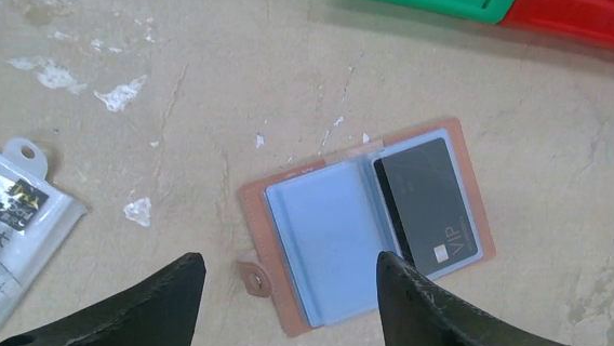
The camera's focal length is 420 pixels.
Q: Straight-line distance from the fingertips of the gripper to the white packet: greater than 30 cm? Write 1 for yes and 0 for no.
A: 0
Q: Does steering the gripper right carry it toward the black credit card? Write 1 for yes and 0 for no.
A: 1
